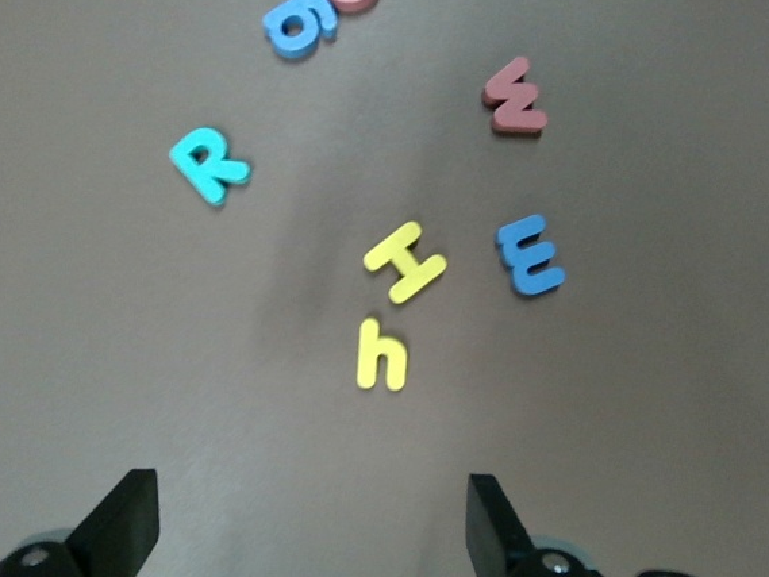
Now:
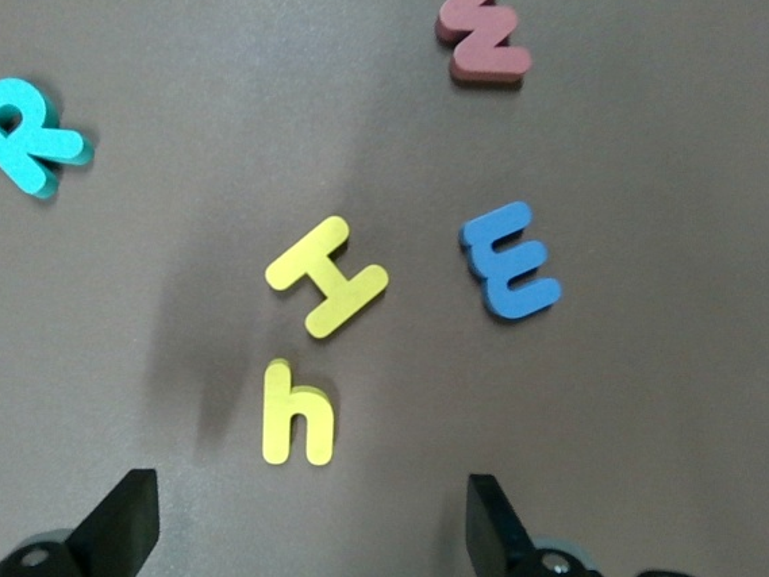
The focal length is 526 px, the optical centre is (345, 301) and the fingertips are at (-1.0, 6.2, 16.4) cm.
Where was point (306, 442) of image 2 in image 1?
[386, 374]
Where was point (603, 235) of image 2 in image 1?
[596, 239]
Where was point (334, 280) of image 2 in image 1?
[409, 264]
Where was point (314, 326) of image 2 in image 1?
[394, 295]
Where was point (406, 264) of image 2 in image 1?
[458, 255]
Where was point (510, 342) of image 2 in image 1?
[528, 311]
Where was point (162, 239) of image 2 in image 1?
[293, 235]
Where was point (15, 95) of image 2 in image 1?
[205, 139]
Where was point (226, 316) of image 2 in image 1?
[335, 287]
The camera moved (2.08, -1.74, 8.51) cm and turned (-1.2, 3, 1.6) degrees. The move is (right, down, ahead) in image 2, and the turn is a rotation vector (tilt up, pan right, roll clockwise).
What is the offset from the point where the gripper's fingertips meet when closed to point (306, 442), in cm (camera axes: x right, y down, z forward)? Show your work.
In image 1: (386, 374)
Lens distortion: small
Corrected for the turn = (386, 374) rotated by (1.2, -3, -1.6) degrees = (360, 362)
Parallax in y = 362 − 442 = -80 px
Pixels from centre = 362 − 301 = 61 px
Depth = (focal length × move down − pixels from centre × move ahead) / parallax = (526 × (-1.74) − 61 × 8.51) / (-80) = (-915.24 − 519.11) / (-80) = -1434.35 / (-80) = 17.9 cm
Right of the camera = (x − centre x) × depth / focal length = (306 − 345) × 17.9 / 526 = -1.3 cm
Down from the camera = (y − centre y) × depth / focal length = (442 − 301) × 17.9 / 526 = 4.8 cm
From the fingertips = (right, down, depth) − fingertips = (-1.3, 4.8, 17.9) − (-1.0, 6.2, 16.4) = (-0.3, -1.4, 1.5) cm
Between the fingers? no
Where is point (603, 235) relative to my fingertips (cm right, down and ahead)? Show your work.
In image 1: (596, 239)
Lens distortion: small
Corrected for the turn = (596, 239) rotated by (1.2, -3, -1.6) degrees = (562, 223)
Parallax in x = 562 − 603 = -41 px
Pixels from centre = 562 − 345 = 217 px
Depth = (focal length × move right − pixels from centre × move ahead) / parallax = (526 × 2.08 − 217 × 8.51) / (-41) = (1094.08 − 1846.67) / (-41) = -752.59 / (-41) = 18.4 cm
Right of the camera = (x − centre x) × depth / focal length = (603 − 345) × 18.4 / 526 = 9.0 cm
Down from the camera = (y − centre y) × depth / focal length = (235 − 301) × 18.4 / 526 = -2.3 cm
From the fingertips = (right, down, depth) − fingertips = (9.0, -2.3, 18.4) − (-1.0, 6.2, 16.4) = (10.0, -8.5, 2.0) cm
Between the fingers? no
